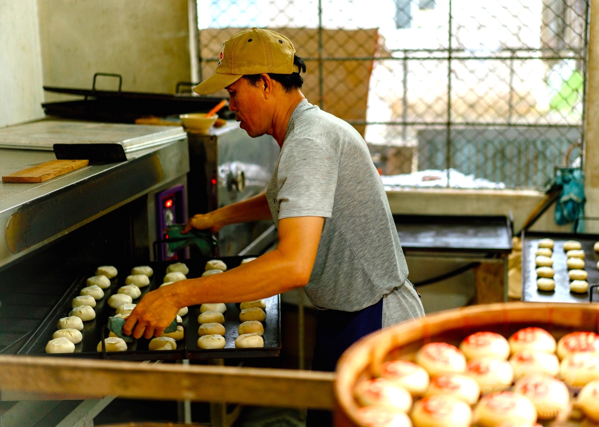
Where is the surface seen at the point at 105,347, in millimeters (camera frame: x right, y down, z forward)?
(-495, 343, 1537)

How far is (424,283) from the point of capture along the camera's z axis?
149 inches

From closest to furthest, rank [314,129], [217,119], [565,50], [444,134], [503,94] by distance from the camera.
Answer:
[314,129] < [217,119] < [565,50] < [444,134] < [503,94]

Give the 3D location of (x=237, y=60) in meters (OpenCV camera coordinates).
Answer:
(-0.16, -0.40, 1.56)

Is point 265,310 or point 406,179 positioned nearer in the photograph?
point 265,310

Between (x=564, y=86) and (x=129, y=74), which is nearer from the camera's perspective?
(x=129, y=74)

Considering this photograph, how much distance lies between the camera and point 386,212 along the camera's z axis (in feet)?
5.41

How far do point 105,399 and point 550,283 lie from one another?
1778 millimetres

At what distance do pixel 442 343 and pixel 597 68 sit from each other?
9.32ft

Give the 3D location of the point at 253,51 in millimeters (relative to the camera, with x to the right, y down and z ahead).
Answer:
(-119, -418, 1551)

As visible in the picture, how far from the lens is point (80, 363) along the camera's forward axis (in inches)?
30.8

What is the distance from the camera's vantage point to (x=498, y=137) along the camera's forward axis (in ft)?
19.8

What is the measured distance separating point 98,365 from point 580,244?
2.83m

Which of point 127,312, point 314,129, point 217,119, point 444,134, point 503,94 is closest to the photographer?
point 314,129

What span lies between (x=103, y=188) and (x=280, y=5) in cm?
290

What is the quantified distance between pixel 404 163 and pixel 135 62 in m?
2.18

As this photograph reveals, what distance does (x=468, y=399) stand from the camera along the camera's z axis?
0.91m

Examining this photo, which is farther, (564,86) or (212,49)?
(564,86)

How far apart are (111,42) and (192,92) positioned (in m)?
0.54

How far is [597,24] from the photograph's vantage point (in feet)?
10.6

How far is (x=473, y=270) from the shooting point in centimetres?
368

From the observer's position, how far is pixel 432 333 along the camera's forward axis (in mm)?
980

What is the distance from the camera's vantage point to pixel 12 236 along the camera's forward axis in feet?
4.41
